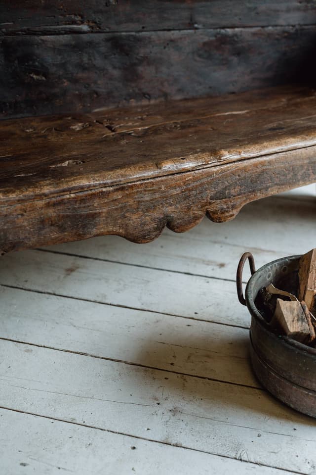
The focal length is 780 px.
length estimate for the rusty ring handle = 0.12 m.
